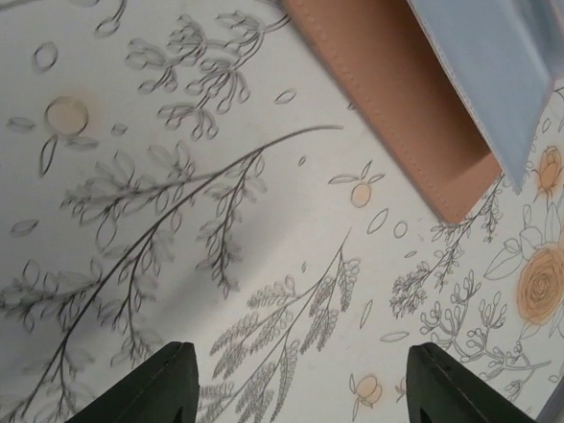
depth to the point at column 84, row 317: 10.8 centimetres
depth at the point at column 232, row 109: 11.7 centimetres
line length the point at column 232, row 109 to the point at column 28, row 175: 5.3 centimetres
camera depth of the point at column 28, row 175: 9.9 centimetres
